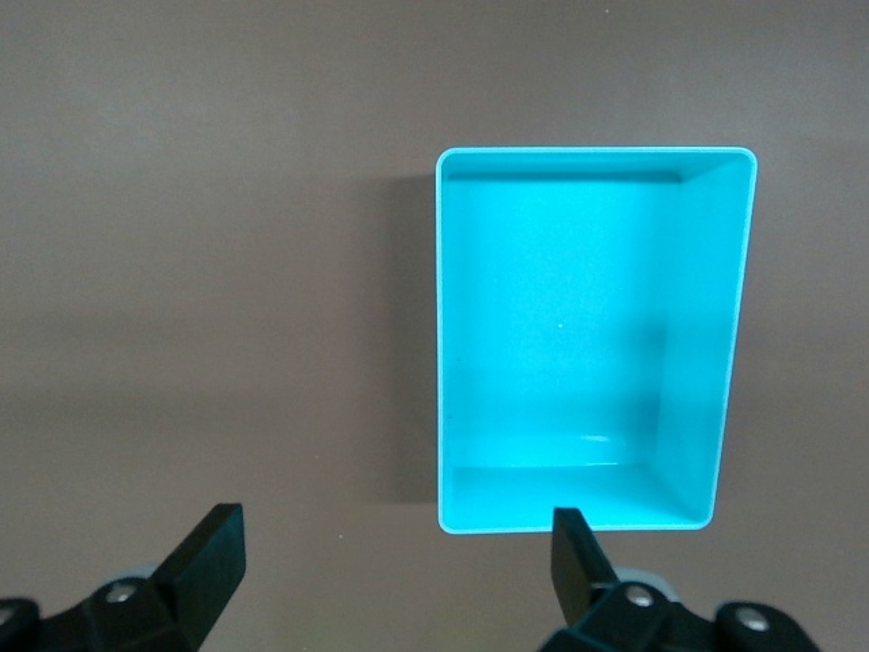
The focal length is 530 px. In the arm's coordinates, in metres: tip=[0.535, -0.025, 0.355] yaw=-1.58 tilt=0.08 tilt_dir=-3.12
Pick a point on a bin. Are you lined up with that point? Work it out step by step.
Bin: at (591, 341)
Where the gripper would land: (421, 317)
Error right in the picture ≈ 0.166 m
Error up in the picture ≈ -0.025 m
Picture right, in the arm's axes = (cos(yaw), sin(yaw)) = (cos(-1.58), sin(-1.58)) = (-0.009, -1.000)
Picture up, in the arm's axes = (-sin(yaw), cos(yaw)) = (1.000, -0.009)
Move = error right × picture right + error up × picture up = 0.166 × (-0.009, -1.000) + (-0.025) × (1.000, -0.009) = (-0.026, -0.166) m
Target = tip + move = (0.535, -0.025) + (-0.026, -0.166) = (0.509, -0.191) m
Length of the move = √((-0.026)² + (-0.166)²) = 0.168 m
Lined up (within 0.02 m)? 0.168 ≥ 0.02, so no
